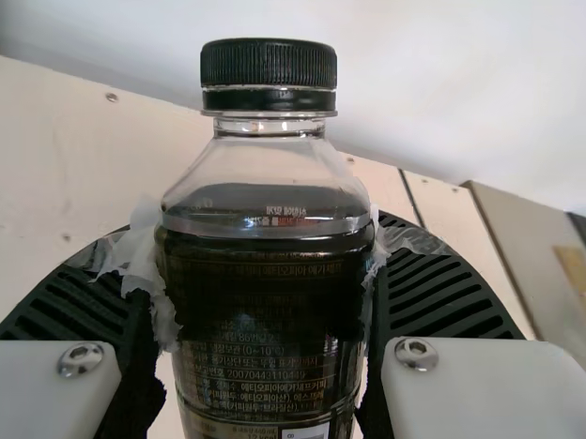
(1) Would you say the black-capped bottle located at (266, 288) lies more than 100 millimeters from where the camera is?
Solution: nope
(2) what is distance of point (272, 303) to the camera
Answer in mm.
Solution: 88
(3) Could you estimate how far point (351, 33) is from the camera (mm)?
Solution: 539
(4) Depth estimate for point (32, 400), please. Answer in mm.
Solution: 61
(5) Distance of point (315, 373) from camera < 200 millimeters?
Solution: yep
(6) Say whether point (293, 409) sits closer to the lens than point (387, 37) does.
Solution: yep
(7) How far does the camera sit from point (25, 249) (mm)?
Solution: 348
